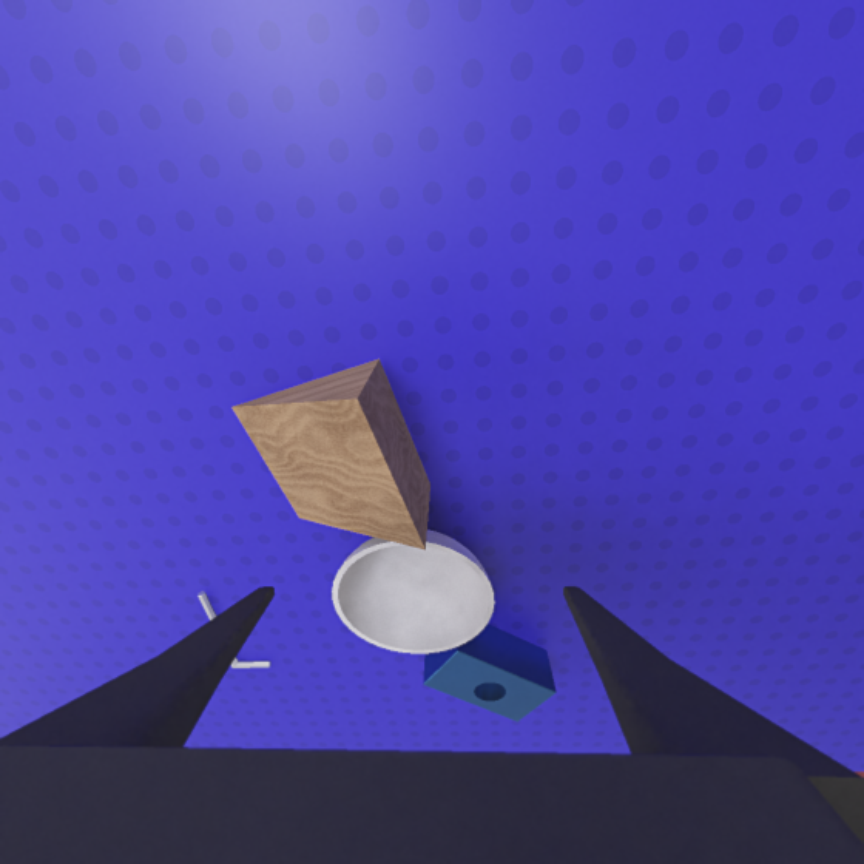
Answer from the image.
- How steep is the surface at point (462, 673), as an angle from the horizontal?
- 0°
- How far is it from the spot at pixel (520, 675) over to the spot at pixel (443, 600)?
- 6.6 cm
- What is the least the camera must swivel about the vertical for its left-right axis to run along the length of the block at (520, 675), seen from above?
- 31°
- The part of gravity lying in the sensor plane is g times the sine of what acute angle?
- 27°
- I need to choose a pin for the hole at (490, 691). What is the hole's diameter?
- 2.0 cm
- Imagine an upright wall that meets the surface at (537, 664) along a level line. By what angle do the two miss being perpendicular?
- 90°
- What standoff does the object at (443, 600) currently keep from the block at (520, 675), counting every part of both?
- 0.5 cm
